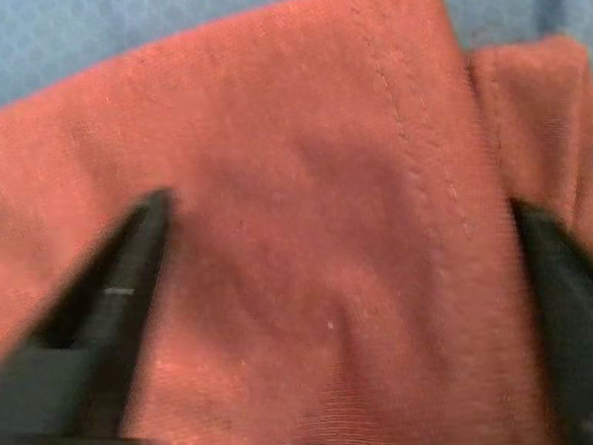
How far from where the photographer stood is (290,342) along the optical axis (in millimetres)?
122

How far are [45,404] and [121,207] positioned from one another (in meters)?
0.075

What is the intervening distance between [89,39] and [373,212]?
0.118 meters

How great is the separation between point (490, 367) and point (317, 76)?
0.245 ft

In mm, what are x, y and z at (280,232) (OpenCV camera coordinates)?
(-4, 3, 121)

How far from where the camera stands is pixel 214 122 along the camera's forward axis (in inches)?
5.05

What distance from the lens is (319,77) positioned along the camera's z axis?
0.389 ft

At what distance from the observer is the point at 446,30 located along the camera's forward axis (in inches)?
4.33

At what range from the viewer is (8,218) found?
0.135 meters

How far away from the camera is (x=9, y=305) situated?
13.5 centimetres

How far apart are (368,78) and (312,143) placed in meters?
0.020

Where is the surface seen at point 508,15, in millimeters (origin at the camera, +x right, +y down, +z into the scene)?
(58, -57, 134)

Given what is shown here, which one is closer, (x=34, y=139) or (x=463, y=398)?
(x=463, y=398)

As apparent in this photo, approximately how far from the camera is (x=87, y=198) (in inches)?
5.20

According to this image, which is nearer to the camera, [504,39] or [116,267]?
[116,267]

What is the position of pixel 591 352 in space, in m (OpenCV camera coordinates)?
(0.045, 0.020, 0.075)

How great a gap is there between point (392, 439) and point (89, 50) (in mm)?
150

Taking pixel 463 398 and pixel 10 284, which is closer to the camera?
pixel 463 398

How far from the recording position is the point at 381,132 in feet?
0.364

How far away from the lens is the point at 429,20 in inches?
4.34
